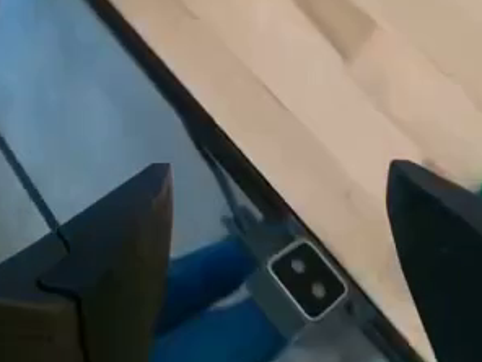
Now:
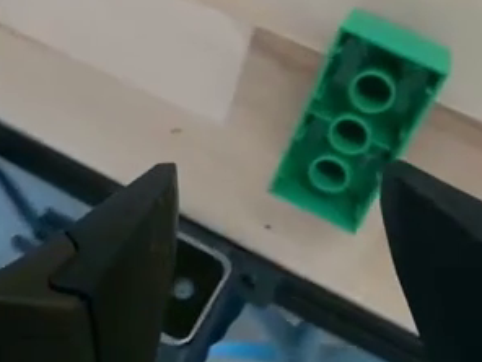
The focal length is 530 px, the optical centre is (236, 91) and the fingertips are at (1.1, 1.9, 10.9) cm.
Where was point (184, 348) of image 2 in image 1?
[312, 322]
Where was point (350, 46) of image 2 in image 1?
out of view
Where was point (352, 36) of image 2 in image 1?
out of view
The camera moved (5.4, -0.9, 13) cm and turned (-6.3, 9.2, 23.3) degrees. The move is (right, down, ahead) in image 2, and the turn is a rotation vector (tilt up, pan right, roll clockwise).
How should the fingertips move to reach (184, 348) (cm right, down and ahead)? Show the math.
Same point in image 1: (312, 322)
Lens distortion: small
With the camera's turn undone = (312, 322) rotated by (6.3, -9.2, -23.3) degrees = (296, 224)
Parallax in y = 224 - 348 = -124 px
Pixels from centre = 224 - 91 = 133 px
Depth = (focal length * move down - pixels from centre * move ahead) / parallax = (530 * (-0.9) - 133 * 13) / (-124) = (-477 - 1729) / (-124) = -2206 / (-124) = 17.8 cm
Right of the camera = (x - centre x) * depth / focal length = (184 - 236) * 17.8 / 530 = -1.7 cm
Down from the camera = (y - centre y) * depth / focal length = (348 - 91) * 17.8 / 530 = 8.6 cm
From the fingertips = (right, down, depth) - fingertips = (-1.7, 8.6, 17.8) - (1.1, 1.9, 10.9) = (-2.8, 6.7, 6.9) cm
Between the fingers? no
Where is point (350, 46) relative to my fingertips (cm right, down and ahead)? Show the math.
Same point in image 1: out of view, so can't triangulate
Estimated depth ~ 15.1 cm
Right of the camera = (x - centre x) * depth / focal length = (350 - 236) * 15.1 / 530 = 3.2 cm
Down from the camera = (y - centre y) * depth / focal length = (46 - 91) * 15.1 / 530 = -1.3 cm
From the fingertips = (right, down, depth) - fingertips = (3.2, -1.3, 15.1) - (1.1, 1.9, 10.9) = (2.1, -3.2, 4.2) cm
Between the fingers? no
